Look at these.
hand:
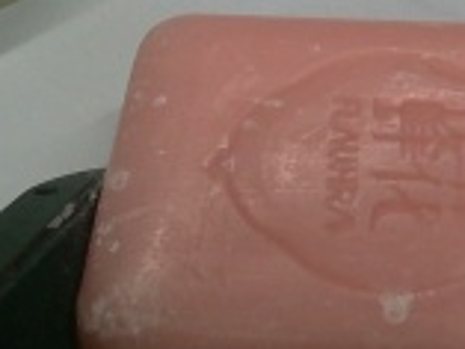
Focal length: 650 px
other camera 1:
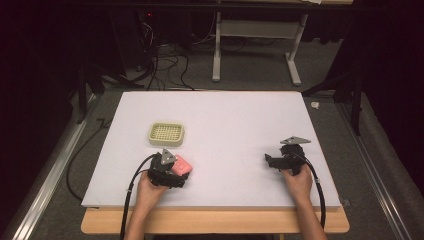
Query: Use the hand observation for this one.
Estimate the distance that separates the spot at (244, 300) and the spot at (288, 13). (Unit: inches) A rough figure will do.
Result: 3
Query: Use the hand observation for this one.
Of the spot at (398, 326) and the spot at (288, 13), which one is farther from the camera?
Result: spot at (288, 13)
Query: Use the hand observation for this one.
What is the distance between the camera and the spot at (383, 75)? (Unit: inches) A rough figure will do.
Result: 3
